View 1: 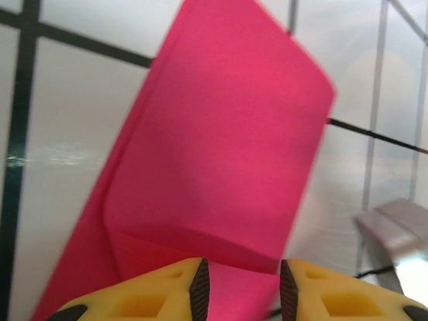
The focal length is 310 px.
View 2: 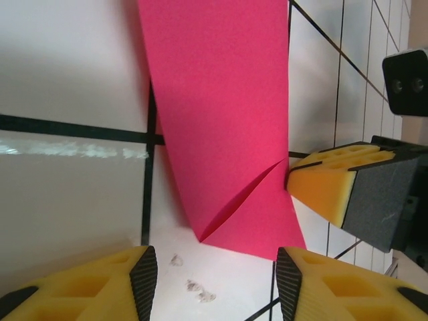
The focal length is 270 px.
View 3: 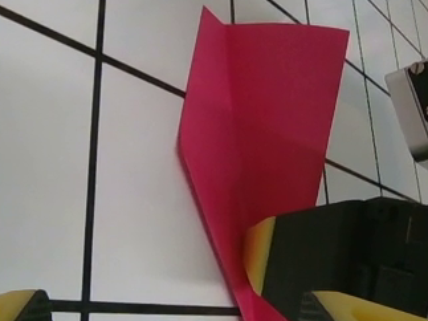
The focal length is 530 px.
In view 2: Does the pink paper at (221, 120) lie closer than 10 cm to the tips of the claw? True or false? True.
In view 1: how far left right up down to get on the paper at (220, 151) Left by 1.0 cm, up by 2.3 cm.
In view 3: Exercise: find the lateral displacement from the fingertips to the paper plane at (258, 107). Right by 4.5 cm.
